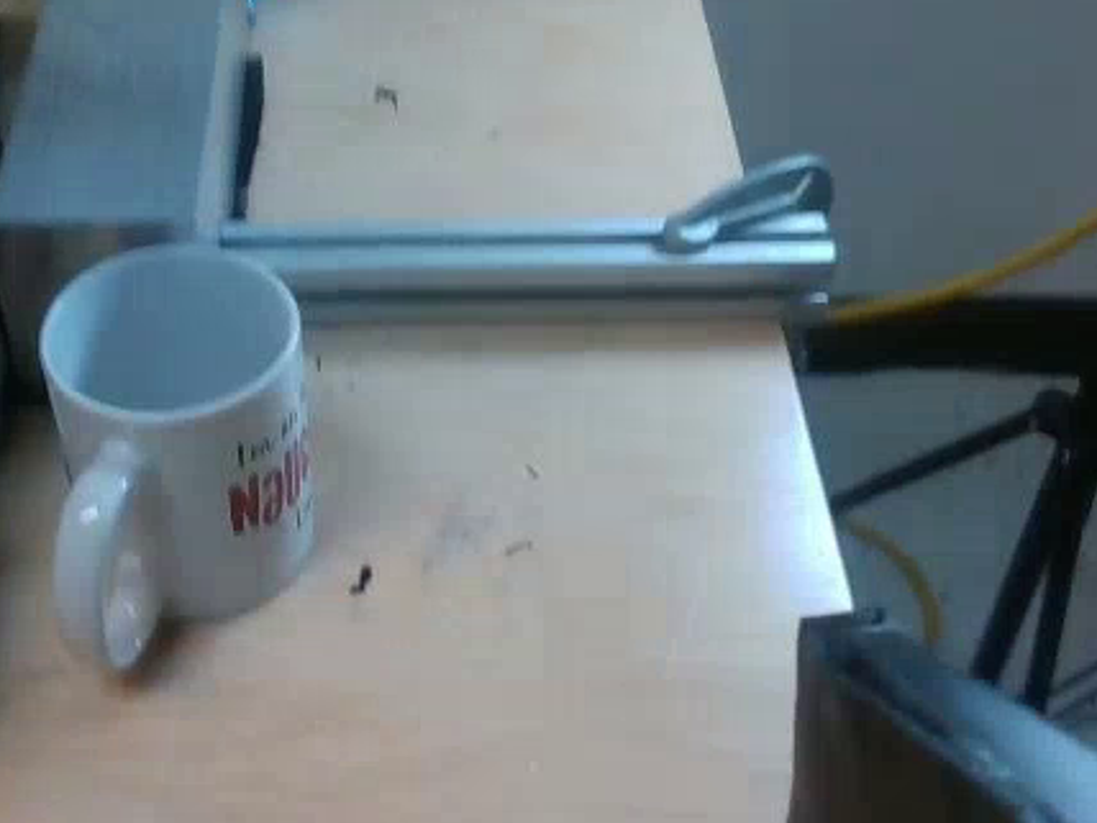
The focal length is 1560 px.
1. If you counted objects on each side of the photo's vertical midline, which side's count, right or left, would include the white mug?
Left.
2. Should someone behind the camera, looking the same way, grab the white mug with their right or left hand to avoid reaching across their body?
Left.
